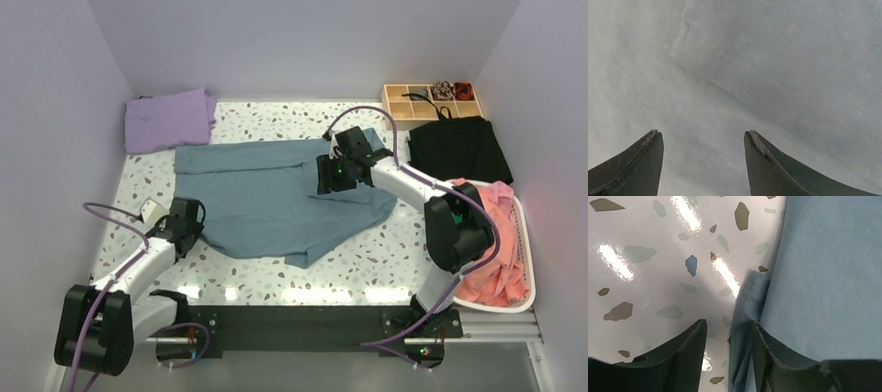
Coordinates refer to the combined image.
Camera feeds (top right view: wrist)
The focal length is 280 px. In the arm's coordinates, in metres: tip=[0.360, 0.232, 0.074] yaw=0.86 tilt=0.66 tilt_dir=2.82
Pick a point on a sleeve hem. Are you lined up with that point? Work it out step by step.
Sleeve hem: at (770, 90)
Going straight down, the gripper lands at: (726, 104)
Offset right in the picture: about 0.031 m
Offset up in the picture: about 0.013 m
Picture right, in the arm's axes = (cos(yaw), sin(yaw)) = (cos(0.86), sin(0.86)) = (0.652, 0.758)
Picture up, in the arm's axes = (-sin(yaw), cos(yaw)) = (-0.758, 0.652)
Move = offset right * picture right + offset up * picture up = 0.031 * (0.652, 0.758) + 0.013 * (-0.758, 0.652) = (0.010, 0.032) m
Goal = tip + move = (0.360, 0.232) + (0.010, 0.032) = (0.370, 0.264) m
Length of the move = sqrt(0.010^2 + 0.032^2) = 0.034 m
Lined up (within 0.02 m)? 0.034 >= 0.02, so no
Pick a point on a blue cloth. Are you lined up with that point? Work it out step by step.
Blue cloth: at (614, 33)
Going straight down, the gripper lands at: (726, 104)
Offset right in the picture: about -0.088 m
Offset up in the picture: about 0.050 m
Picture right, in the arm's axes = (cos(yaw), sin(yaw)) = (cos(0.86), sin(0.86)) = (0.652, 0.758)
Picture up, in the arm's axes = (-sin(yaw), cos(yaw)) = (-0.758, 0.652)
Move = offset right * picture right + offset up * picture up = -0.088 * (0.652, 0.758) + 0.050 * (-0.758, 0.652) = (-0.095, -0.034) m
Goal = tip + move = (0.360, 0.232) + (-0.095, -0.034) = (0.265, 0.198) m
Length of the move = sqrt((-0.095)^2 + (-0.034)^2) = 0.101 m
Lined up (within 0.02 m)? 0.101 >= 0.02, so no
